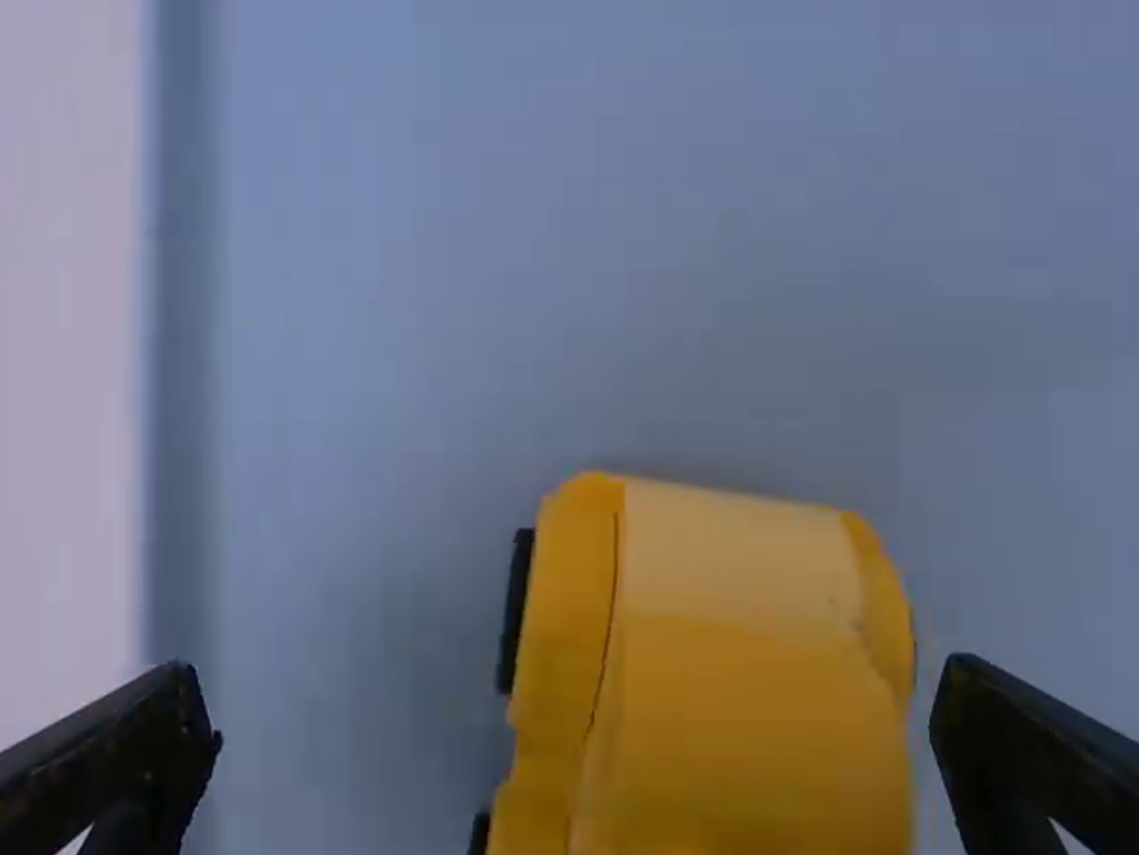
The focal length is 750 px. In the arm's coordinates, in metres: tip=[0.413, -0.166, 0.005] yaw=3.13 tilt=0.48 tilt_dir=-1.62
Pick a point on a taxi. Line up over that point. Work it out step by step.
Taxi: pixel (745, 707)
Where the gripper would land: (571, 703)
Offset right in the picture: about 0.019 m
Offset up in the picture: about 0.003 m
Picture right, in the arm's axes = (cos(yaw), sin(yaw)) = (cos(3.13), sin(3.13)) = (-1.000, 0.012)
Picture up, in the arm's axes = (-sin(yaw), cos(yaw)) = (-0.012, -1.000)
Move = offset right * picture right + offset up * picture up = 0.019 * (-1.000, 0.012) + 0.003 * (-0.012, -1.000) = (-0.019, -0.003) m
Goal = tip + move = (0.413, -0.166) + (-0.019, -0.003) = (0.394, -0.169) m
Length of the move = sqrt((-0.019)^2 + (-0.003)^2) = 0.019 m
Already lined up (within 0.02 m)? 0.019 < 0.02, so yes
